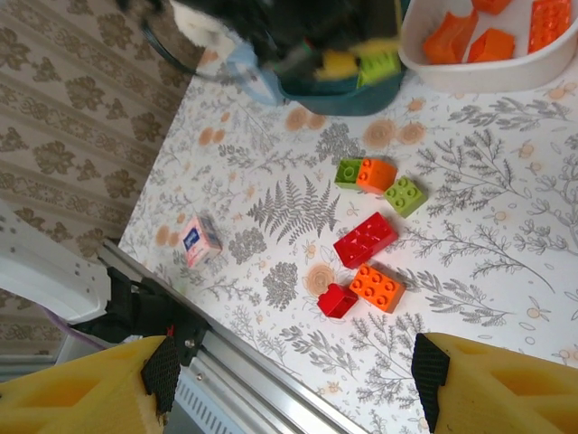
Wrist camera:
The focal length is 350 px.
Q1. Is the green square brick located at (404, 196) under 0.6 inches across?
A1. no

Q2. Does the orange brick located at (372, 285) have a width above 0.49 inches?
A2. yes

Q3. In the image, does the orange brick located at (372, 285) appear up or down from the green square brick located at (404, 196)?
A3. down

